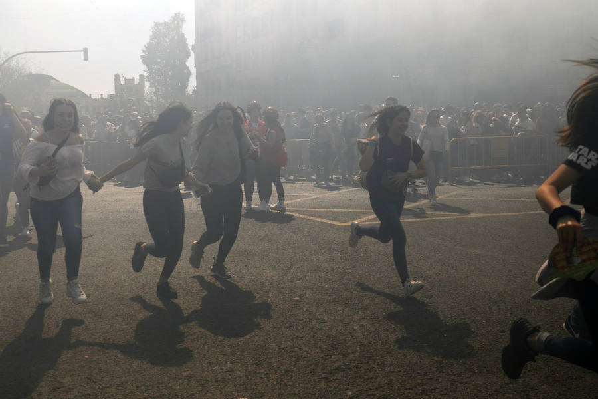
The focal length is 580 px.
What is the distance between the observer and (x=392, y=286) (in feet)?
16.1

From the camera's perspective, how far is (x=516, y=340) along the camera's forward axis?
105 inches

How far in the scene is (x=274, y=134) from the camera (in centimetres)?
948

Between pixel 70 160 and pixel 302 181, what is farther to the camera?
pixel 302 181

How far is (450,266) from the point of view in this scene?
219 inches

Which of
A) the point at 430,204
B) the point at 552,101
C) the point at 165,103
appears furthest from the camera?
the point at 165,103

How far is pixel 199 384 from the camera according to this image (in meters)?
3.08

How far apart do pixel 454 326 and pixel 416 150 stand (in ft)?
5.35

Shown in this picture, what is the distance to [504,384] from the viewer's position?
3016 mm

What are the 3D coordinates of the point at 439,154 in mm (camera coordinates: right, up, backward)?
(2482, 792, -10312)

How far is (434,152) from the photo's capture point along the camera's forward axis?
33.8ft

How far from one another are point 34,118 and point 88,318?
9.27 m

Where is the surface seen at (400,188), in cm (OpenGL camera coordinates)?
(83, 9, -477)

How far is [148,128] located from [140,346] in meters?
1.87

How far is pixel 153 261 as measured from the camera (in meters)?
6.11

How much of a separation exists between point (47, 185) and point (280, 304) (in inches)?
78.1

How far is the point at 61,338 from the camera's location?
150 inches

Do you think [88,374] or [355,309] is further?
[355,309]

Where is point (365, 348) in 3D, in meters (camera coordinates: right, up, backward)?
(0.40, -0.90, -3.53)

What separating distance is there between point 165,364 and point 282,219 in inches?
213

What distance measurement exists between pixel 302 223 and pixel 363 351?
15.6 ft

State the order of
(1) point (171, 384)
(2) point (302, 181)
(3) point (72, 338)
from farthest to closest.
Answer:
1. (2) point (302, 181)
2. (3) point (72, 338)
3. (1) point (171, 384)

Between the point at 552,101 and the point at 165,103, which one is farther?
the point at 165,103
